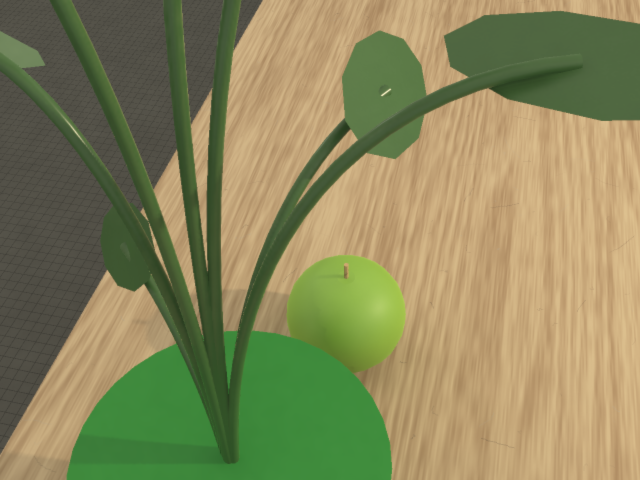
Prompt: Guess how far pixel x=317, y=34 is from the lens. (in centimetres)
Response: 71.5cm

Prompt: Guess how far pixel x=537, y=432 is from the lens. (in centimetres)
Response: 42.1cm

Prompt: Guess how far pixel x=145, y=460 is from the lens. (in centimetres)
Response: 29.2cm

Prompt: Guess how far pixel x=151, y=381 is from the lens. (in centimetres)
Response: 31.7cm

Prompt: Guess how far pixel x=324, y=107 is from the lens. (in centimetres)
Response: 63.5cm

